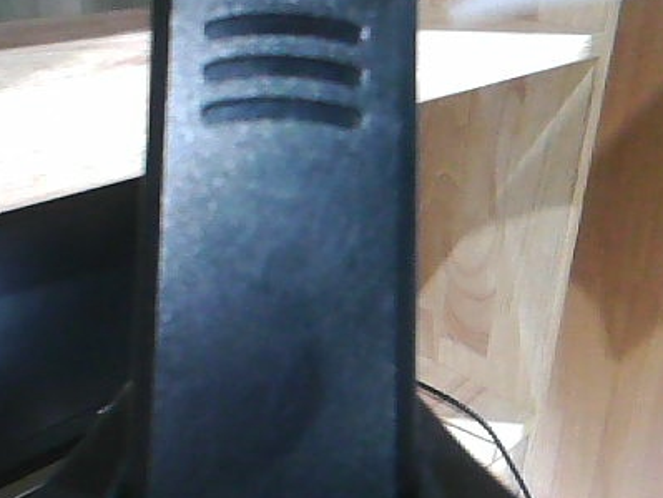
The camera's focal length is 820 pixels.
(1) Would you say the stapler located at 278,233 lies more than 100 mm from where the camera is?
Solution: No
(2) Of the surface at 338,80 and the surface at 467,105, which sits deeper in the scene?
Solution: The surface at 467,105
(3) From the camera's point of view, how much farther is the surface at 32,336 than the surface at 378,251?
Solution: ~550 mm
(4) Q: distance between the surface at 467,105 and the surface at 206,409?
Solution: ~663 mm
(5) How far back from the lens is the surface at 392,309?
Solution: ~83 mm
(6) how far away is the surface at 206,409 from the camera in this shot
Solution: ~79 mm
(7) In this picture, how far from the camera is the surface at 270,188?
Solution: ~83 mm
